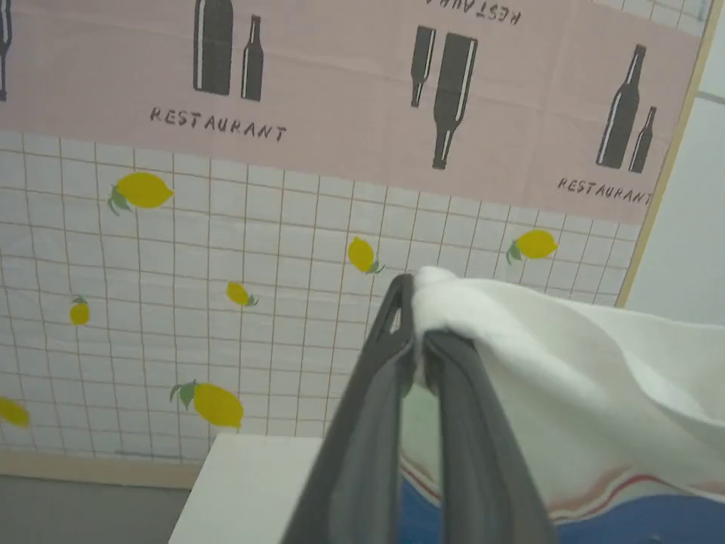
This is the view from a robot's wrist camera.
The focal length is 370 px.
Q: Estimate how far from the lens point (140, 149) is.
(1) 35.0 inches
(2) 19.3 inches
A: (2)
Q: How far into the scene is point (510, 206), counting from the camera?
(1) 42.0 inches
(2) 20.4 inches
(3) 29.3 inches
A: (2)
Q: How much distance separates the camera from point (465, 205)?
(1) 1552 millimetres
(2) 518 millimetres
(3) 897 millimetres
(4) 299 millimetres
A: (2)
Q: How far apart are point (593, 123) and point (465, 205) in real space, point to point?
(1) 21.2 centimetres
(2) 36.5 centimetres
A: (1)
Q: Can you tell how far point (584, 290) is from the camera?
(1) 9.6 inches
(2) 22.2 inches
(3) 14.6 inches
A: (2)
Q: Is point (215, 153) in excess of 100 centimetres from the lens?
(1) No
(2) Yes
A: (1)
